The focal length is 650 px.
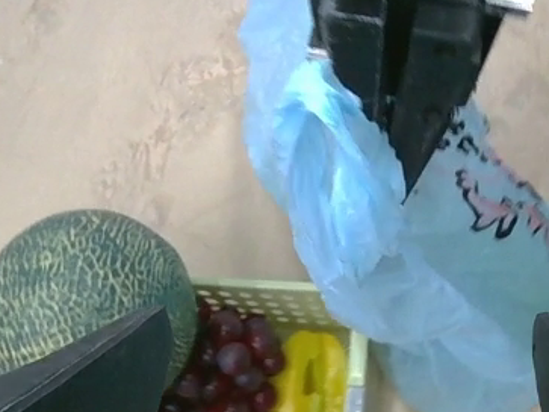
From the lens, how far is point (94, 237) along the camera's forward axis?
0.37 meters

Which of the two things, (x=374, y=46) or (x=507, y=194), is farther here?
(x=507, y=194)

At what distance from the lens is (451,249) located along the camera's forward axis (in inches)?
11.87

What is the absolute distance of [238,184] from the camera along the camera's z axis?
22.76 inches

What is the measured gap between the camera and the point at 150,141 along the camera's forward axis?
24.58 inches

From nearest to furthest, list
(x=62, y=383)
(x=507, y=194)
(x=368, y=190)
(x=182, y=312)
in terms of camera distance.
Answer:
(x=62, y=383) → (x=368, y=190) → (x=507, y=194) → (x=182, y=312)

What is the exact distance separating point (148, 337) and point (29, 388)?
3.8 centimetres

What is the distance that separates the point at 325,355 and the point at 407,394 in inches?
2.38

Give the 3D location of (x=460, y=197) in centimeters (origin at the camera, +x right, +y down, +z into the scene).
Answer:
(8.9, -0.4, 30.1)

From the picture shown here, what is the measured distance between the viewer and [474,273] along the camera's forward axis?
312 mm

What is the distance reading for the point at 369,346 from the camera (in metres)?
0.41

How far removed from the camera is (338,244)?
221 mm

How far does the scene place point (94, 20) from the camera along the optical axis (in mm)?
716

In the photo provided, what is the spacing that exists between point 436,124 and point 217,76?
42.3cm

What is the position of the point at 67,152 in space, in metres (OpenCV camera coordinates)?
(-0.188, -0.049, 0.644)

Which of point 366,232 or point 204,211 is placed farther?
point 204,211

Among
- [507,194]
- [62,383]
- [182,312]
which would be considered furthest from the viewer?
[182,312]

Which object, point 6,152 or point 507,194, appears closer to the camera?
point 507,194

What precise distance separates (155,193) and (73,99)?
5.87 inches

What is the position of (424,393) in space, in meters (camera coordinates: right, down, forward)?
(0.096, 0.119, 0.401)

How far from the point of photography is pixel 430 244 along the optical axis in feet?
0.96

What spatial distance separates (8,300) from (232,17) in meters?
0.41

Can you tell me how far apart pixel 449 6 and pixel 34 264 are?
0.25m
